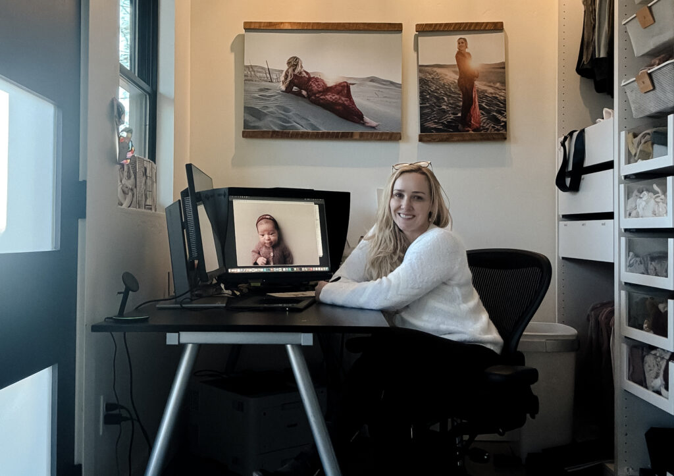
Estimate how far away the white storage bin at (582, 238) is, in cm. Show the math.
Edges: (558, 241), (614, 241)
Physical size: about 24.8 cm
Size in pixels = 614 - 558 = 56 px
Focal length: about 570 px
Distance from the camera = focal length * physical size / size in pixels = 570 * 24.8 / 56 = 252.4 cm
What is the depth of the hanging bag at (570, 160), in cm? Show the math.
Edges: (575, 130), (567, 192)
Physical size: about 29.3 cm
Size in pixels = sqrt((575 - 567)^2 + (192 - 130)^2) = 63 px
Distance from the camera = focal length * physical size / size in pixels = 570 * 29.3 / 63 = 265.1 cm
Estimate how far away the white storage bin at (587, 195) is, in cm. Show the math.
Edges: (558, 192), (613, 192)
Physical size: about 24.4 cm
Size in pixels = 613 - 558 = 55 px
Distance from the camera = focal length * physical size / size in pixels = 570 * 24.4 / 55 = 252.9 cm
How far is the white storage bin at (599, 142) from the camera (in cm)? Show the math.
Edges: (598, 122), (598, 164)
Physical size: about 17.9 cm
Size in pixels = 164 - 122 = 42 px
Distance from the camera = focal length * physical size / size in pixels = 570 * 17.9 / 42 = 242.9 cm
